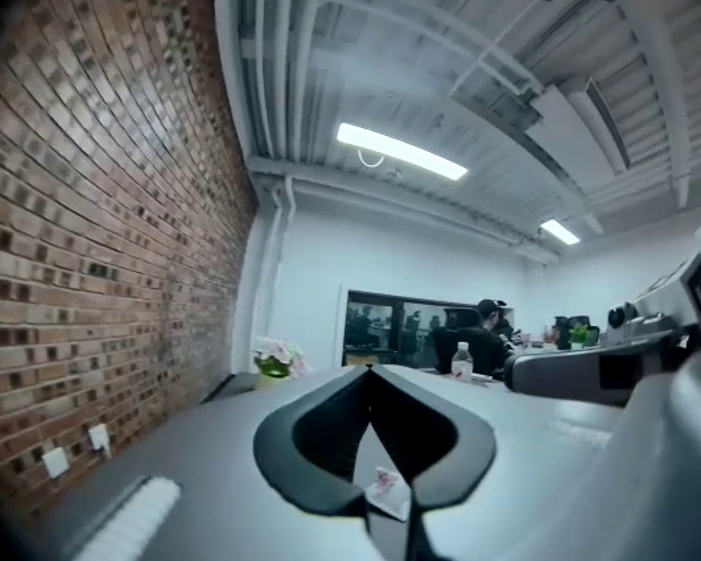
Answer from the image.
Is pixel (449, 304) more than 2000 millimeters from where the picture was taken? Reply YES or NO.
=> YES
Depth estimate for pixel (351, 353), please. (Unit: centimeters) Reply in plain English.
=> The estimated depth of pixel (351, 353) from the camera is 265.4 centimeters.
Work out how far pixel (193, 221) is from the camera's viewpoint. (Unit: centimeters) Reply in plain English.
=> The camera sees pixel (193, 221) at a depth of 115.8 centimeters.
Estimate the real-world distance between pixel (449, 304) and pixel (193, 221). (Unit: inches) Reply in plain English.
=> In the real scene, pixel (449, 304) and pixel (193, 221) are separated by 130.3 inches, point to point.
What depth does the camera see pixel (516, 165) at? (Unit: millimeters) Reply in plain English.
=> The distance from the camera to pixel (516, 165) is 1749 millimeters.
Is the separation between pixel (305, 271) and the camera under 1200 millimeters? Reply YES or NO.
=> NO
